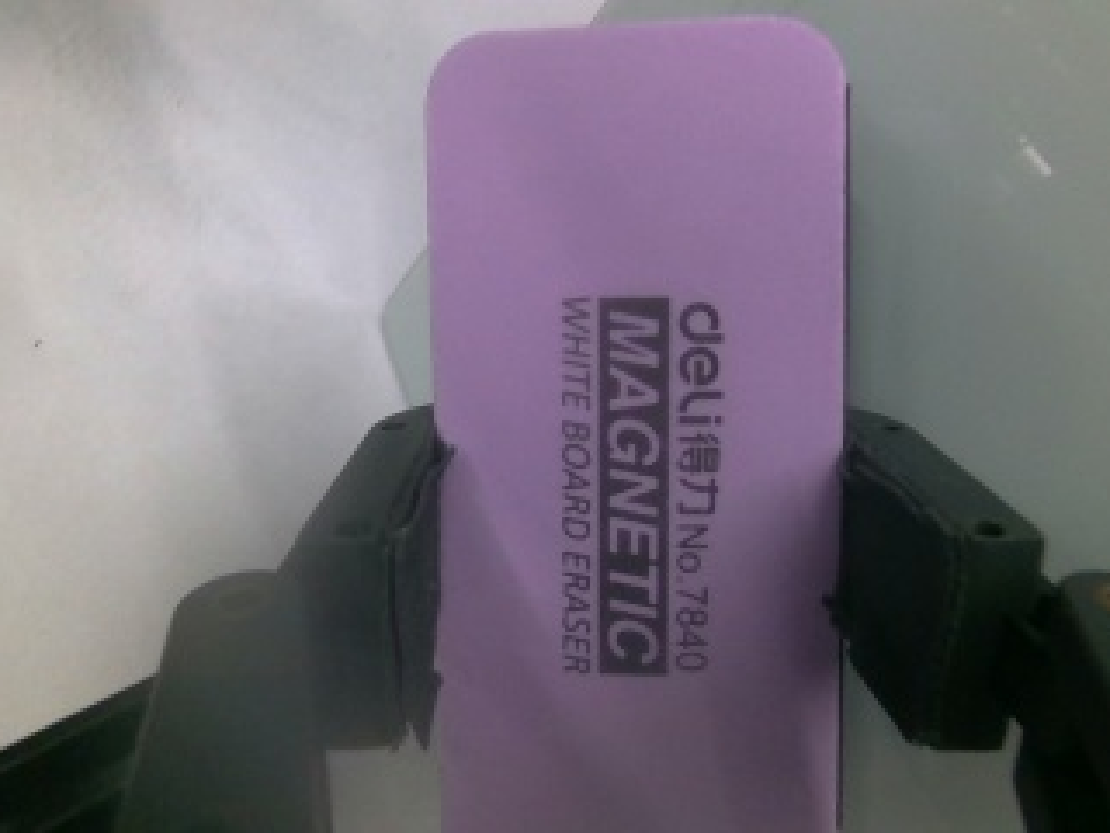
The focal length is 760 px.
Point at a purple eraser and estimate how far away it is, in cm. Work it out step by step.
Position in the image: (639, 144)
Edges: (438, 425), (841, 425)
Size in pixels = 841 − 438 = 403 px
Physical size ≈ 4.3 cm
Depth = focal length × physical size / size in pixels = 760 × 4.3 / 403 = 8.1 cm
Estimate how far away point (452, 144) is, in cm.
8.2
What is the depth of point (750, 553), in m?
0.08
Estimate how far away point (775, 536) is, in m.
0.08
